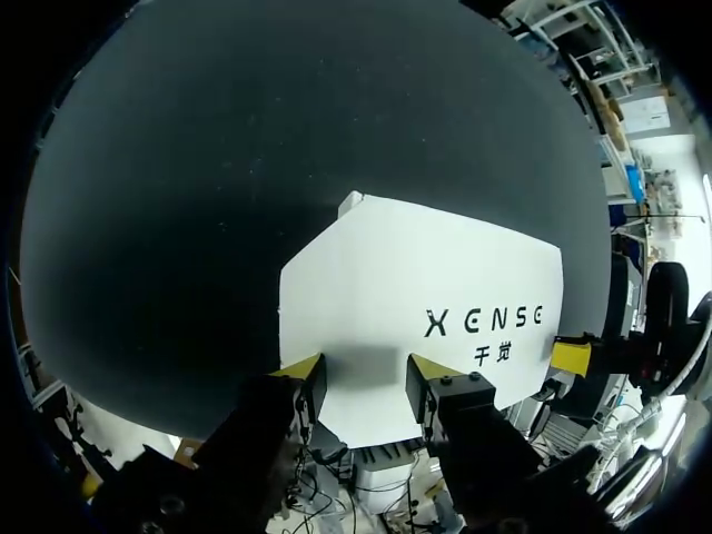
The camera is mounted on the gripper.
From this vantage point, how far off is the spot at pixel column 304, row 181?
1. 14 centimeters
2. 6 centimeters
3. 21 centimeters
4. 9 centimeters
1
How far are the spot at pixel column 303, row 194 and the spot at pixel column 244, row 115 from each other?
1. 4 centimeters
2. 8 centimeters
2
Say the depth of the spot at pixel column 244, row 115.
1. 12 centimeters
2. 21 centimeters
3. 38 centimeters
1
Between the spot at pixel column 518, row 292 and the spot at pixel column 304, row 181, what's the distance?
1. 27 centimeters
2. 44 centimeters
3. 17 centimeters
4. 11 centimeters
3
